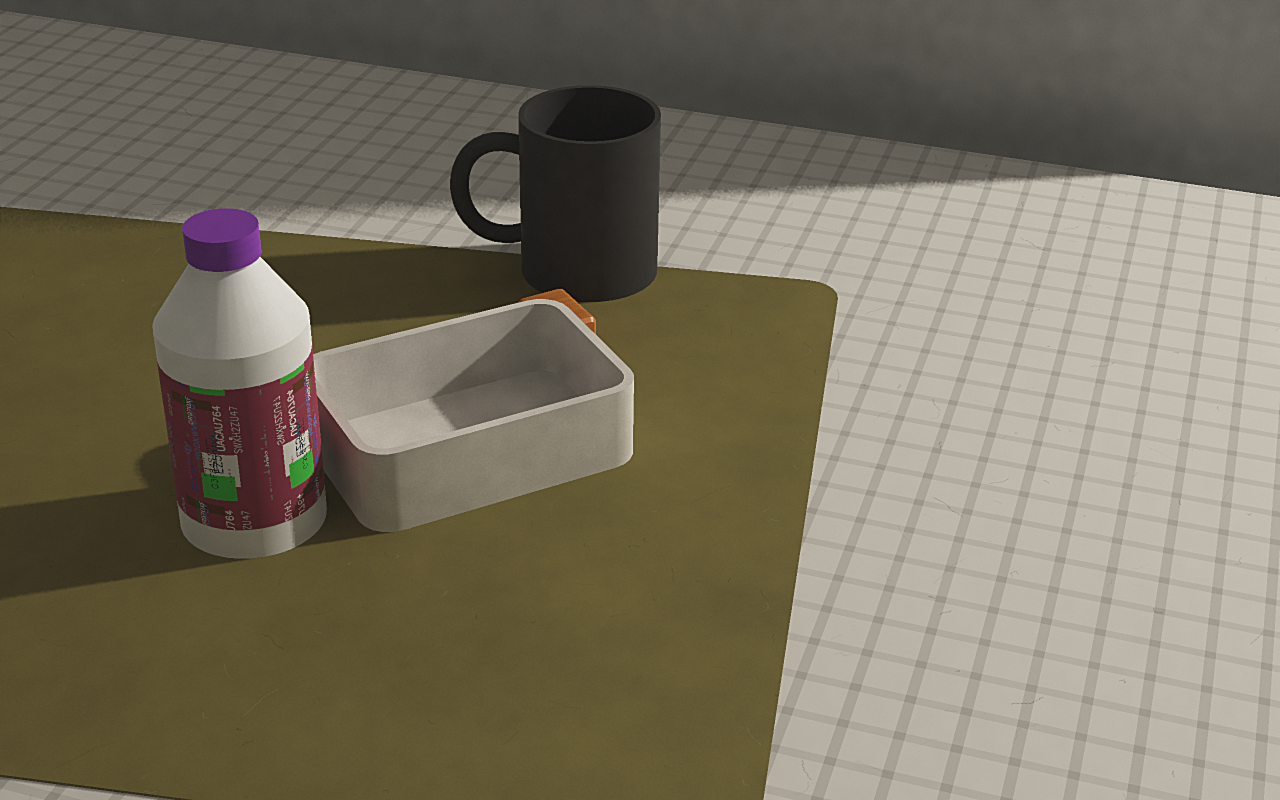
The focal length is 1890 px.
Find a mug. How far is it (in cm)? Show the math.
Location: (578, 191)
Endpoints: (450, 190), (658, 195)
Apparent size = √((658 − 450)² + (195 − 190)²) = 208 px
Actual size ≈ 11.0 cm
Depth = focal length × actual size ÷ apparent size = 1890 × 11.0 ÷ 208 = 100.0 cm
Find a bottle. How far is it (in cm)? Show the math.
Location: (239, 395)
Endpoints: (215, 209), (262, 556)
Apparent size = √((262 − 215)² + (556 − 209)²) = 350 px
Actual size ≈ 15.0 cm
Depth = focal length × actual size ÷ apparent size = 1890 × 15.0 ÷ 350 = 81.0 cm
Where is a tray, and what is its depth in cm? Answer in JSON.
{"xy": [464, 393], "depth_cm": 91.5}
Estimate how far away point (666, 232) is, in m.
1.069
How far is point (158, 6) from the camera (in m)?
1.380
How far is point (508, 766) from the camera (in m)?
0.704
